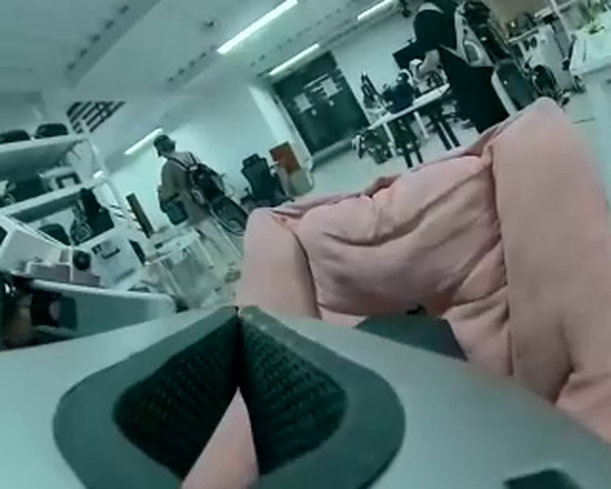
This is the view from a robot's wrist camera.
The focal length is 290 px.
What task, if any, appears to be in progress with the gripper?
No specific manipulation task is evident, as the gripper does not appear to be holding an object.
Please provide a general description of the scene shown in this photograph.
The photograph shows a bright indoor workspace, viewed at a tilt and with a greenish tint. A large, creased pink fabric form occupies the area just beyond the dark, textured gripper fingers. In the background, people wearing backpacks stand among desks, shelves and office equipment.
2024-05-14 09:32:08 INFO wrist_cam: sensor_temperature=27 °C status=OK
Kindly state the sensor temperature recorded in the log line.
The recorded sensor temperature is 27 °C.
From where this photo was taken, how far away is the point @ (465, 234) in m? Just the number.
0.43
